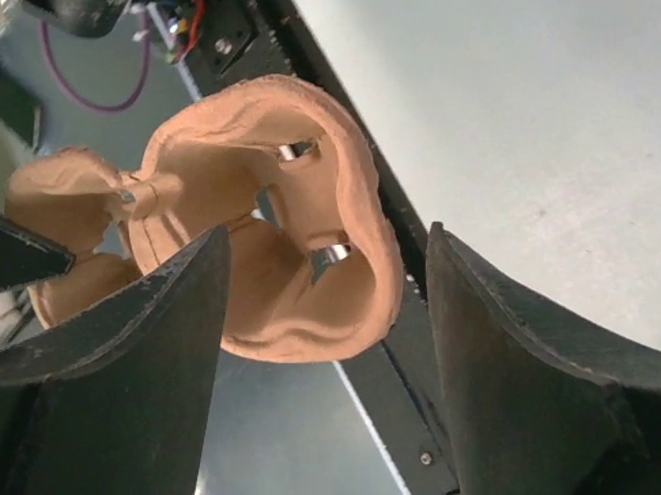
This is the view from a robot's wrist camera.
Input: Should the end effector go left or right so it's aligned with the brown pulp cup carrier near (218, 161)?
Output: To bring the tool in line with the brown pulp cup carrier near (218, 161), nudge it left.
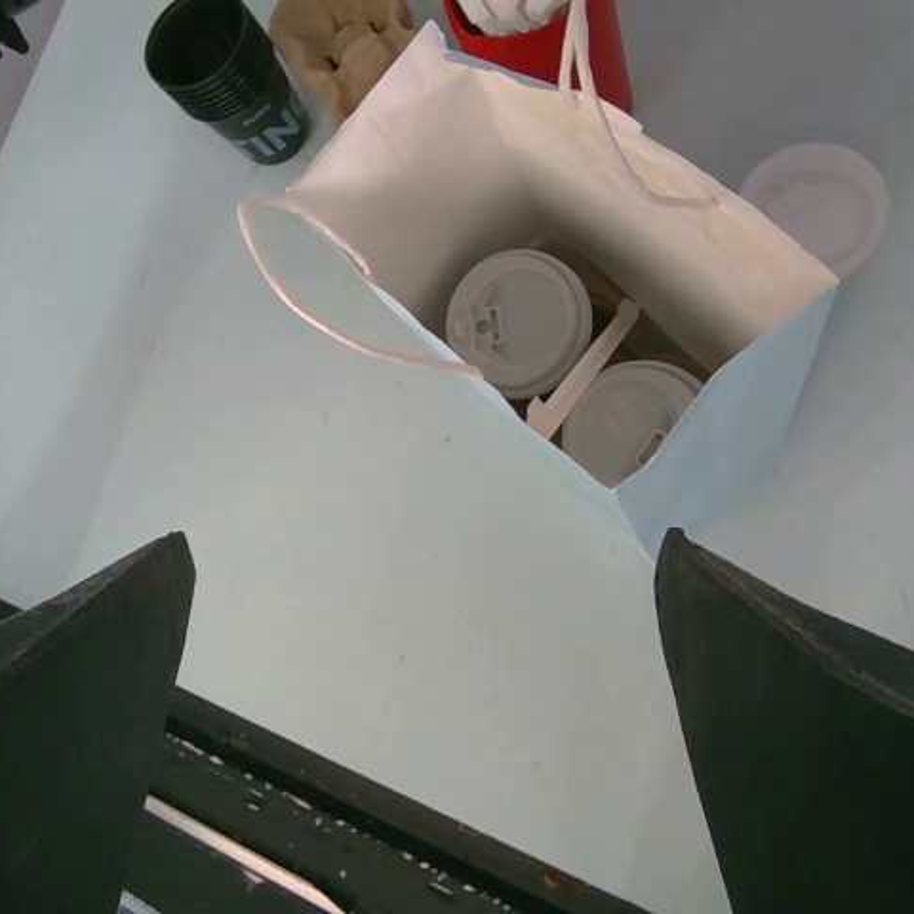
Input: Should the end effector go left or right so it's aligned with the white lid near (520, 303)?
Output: To bring the tool in line with the white lid near (520, 303), nudge it right.
